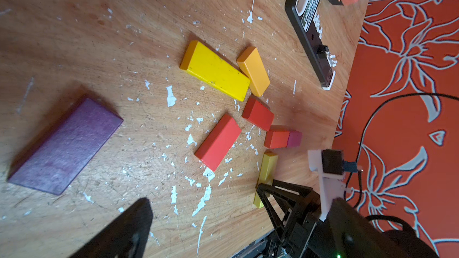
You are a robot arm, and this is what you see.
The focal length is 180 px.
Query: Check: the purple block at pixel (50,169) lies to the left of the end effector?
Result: yes
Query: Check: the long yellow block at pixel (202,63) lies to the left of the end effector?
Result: yes
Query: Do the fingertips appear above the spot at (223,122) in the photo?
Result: no
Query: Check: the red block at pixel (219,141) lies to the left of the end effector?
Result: yes
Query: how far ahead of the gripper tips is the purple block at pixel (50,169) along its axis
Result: roughly 0.024m
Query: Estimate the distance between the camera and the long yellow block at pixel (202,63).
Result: roughly 0.183m
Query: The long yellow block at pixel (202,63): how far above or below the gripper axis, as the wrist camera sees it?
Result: up 0.039m
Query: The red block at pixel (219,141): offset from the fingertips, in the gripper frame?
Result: left 0.024m, down 0.050m, forward 0.115m
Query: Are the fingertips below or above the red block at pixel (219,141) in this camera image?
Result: below
